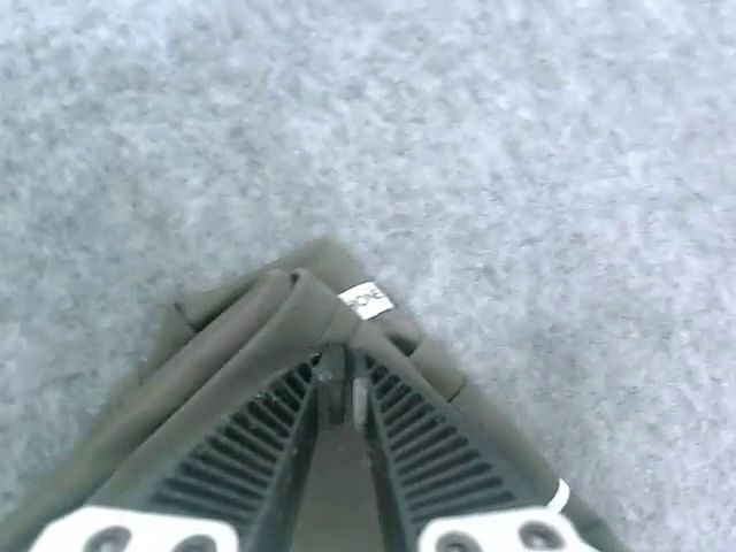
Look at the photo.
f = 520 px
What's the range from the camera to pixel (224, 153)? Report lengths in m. 0.153 m
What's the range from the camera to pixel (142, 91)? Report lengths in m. 0.148 m
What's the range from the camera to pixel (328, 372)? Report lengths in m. 0.122 m
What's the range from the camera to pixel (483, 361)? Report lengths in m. 0.166 m
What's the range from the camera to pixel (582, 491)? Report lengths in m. 0.170 m
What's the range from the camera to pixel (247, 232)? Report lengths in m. 0.153 m
